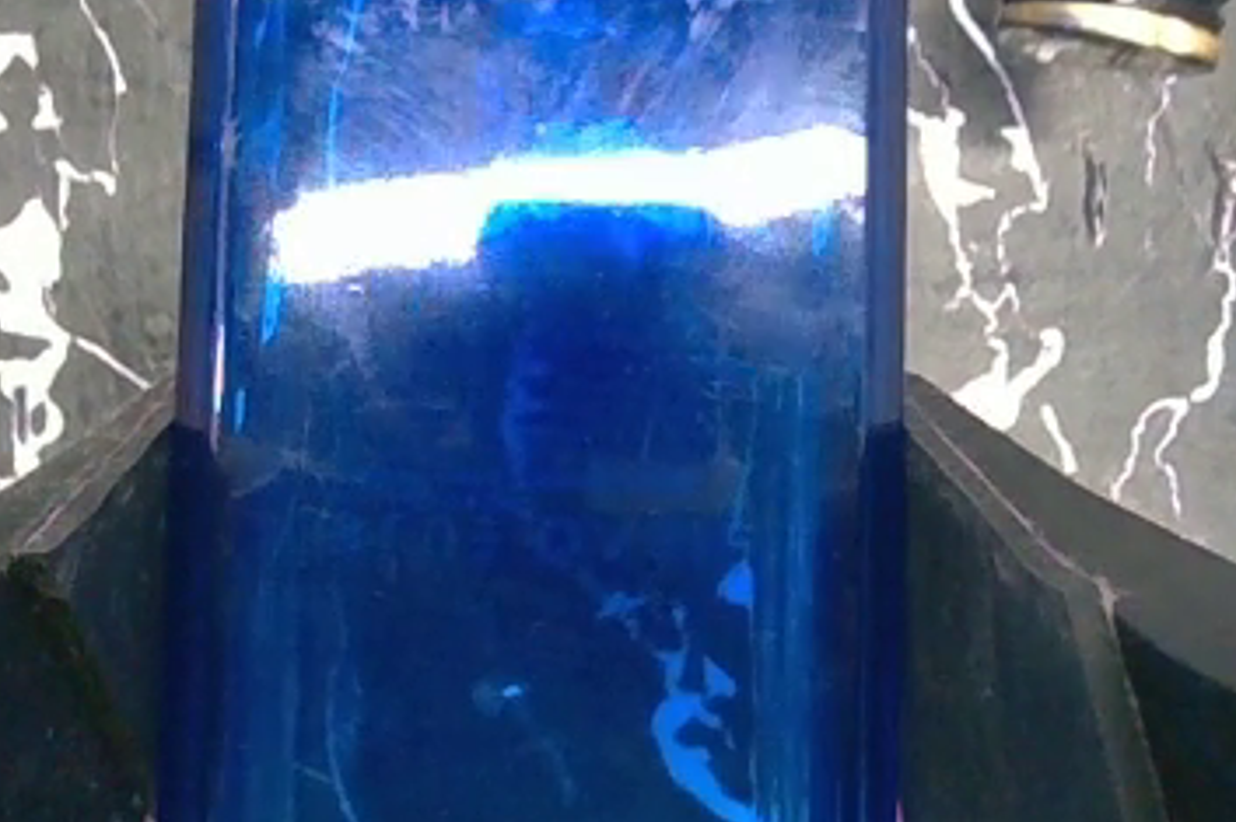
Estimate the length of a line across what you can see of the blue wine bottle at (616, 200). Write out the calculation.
Actual size: about 5.8 cm
Opposite edges: (190, 194), (897, 204)
Size in pixels = sqrt((897 - 190)^2 + (204 - 194)^2) = 707 px
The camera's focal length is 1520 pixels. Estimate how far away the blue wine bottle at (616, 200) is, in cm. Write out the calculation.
Distance = focal length * actual size / size in pixels = 1520 * 5.8 / 707 = 12.5 cm
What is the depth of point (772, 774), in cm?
12.1
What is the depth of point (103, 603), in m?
0.11
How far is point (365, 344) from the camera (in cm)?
12.4
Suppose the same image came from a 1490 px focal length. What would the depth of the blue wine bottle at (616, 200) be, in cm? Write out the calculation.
Distance = focal length * actual size / size in pixels = 1490 * 5.8 / 707 = 12.2 cm
